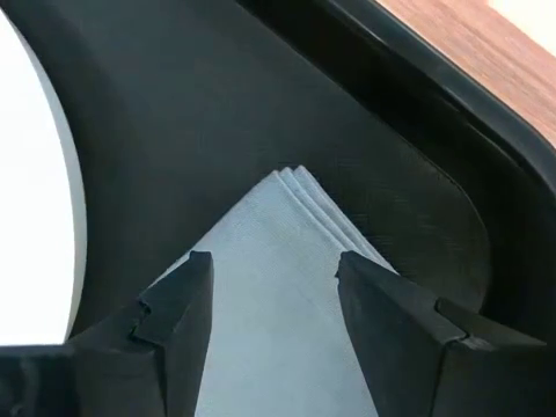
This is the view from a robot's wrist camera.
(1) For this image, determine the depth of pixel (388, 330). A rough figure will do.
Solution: about 0.08m
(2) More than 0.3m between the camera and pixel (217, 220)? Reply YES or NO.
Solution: NO
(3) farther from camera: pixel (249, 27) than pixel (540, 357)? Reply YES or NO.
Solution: YES
